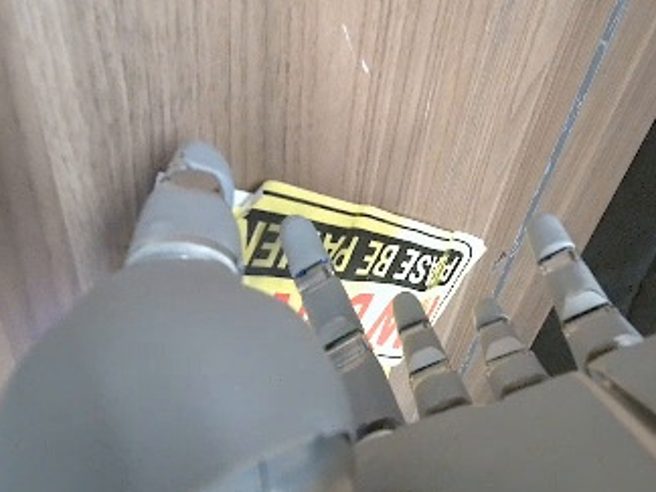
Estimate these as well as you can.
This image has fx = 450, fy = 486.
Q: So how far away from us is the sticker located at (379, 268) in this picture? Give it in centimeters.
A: It's roughly 27.6 cm from the lens.
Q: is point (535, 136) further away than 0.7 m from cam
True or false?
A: false
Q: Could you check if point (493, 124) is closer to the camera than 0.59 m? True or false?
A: true
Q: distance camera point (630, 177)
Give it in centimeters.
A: Roughly 55.6 cm from the viewpoint.
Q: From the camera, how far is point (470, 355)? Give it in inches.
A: It's about 19.2 in away.
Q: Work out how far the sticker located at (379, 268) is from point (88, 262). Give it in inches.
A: That's roughly 6.2 in.
